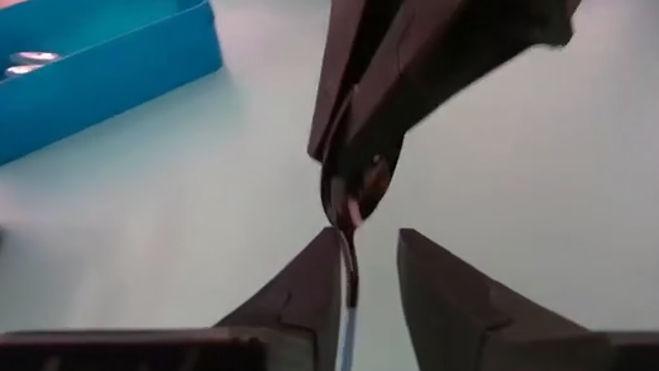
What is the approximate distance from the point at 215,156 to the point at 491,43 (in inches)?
9.94

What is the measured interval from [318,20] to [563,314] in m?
0.36

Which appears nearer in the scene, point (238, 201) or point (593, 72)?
point (238, 201)

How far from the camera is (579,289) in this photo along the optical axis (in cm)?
21.1

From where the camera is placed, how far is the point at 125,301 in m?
0.25

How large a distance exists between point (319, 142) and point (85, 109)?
1.065 feet

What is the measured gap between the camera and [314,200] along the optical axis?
276mm

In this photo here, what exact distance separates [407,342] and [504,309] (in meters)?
0.15

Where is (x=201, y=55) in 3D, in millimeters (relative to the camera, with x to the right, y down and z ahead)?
(-122, -124, 387)

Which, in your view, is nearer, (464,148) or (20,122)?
(464,148)

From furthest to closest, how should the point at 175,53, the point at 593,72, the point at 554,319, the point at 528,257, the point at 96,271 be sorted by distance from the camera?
the point at 175,53
the point at 593,72
the point at 96,271
the point at 528,257
the point at 554,319

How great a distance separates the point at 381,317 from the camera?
8.55 inches

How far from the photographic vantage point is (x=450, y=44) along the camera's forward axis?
4.06 inches

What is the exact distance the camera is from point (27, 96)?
1.081 feet

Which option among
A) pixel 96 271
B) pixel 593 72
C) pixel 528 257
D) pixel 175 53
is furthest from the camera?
pixel 175 53

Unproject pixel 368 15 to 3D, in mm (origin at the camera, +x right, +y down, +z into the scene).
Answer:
(11, -49, 118)

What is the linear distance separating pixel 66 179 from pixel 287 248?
0.21m

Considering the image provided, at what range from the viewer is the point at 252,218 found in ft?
0.90

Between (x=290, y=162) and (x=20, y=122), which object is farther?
(x=20, y=122)

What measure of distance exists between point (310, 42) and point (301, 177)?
0.18 meters

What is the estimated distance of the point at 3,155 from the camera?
0.35 m

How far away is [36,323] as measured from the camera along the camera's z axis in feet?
0.80

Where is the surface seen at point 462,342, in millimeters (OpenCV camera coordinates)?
(20, 24, 63)
